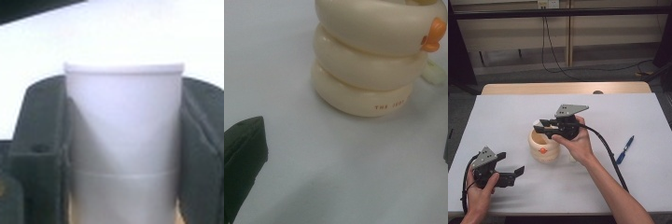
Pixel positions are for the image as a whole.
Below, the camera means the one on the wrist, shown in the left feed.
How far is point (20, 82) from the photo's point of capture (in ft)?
1.118

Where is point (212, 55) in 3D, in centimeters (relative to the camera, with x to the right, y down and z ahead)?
(7.3, -4.2, 34.7)

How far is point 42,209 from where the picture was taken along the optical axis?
0.240 feet

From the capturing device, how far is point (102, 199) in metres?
0.089

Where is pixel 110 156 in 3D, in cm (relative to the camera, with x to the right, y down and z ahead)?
(0.0, 0.8, 8.7)

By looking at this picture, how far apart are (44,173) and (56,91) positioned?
1.04 inches

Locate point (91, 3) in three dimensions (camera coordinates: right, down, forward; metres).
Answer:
(-0.020, -0.103, 0.436)

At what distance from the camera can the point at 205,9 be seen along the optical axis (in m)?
0.404

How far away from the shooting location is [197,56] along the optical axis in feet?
1.142

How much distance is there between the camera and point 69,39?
38.6 centimetres

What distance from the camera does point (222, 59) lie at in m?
0.343

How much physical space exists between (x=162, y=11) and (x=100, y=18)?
0.055 m

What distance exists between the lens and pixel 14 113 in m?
0.314

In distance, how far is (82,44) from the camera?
1.238ft
